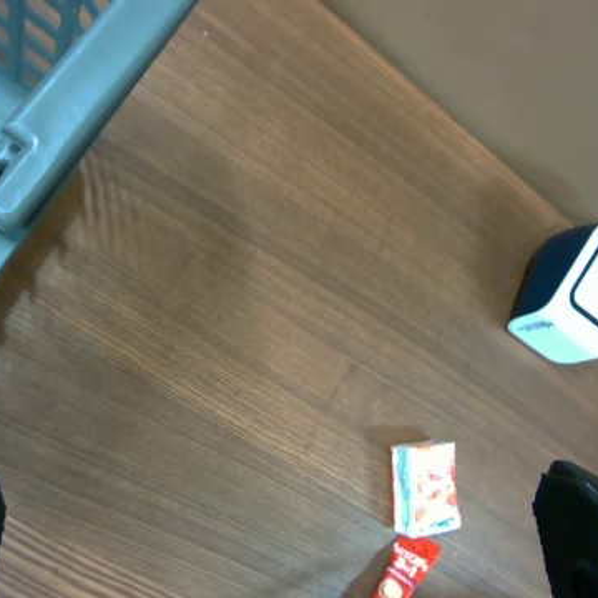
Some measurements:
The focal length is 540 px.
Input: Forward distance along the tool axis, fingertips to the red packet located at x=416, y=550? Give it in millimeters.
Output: 241
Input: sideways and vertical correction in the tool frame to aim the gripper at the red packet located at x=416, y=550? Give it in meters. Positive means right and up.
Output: (0.120, -0.313)
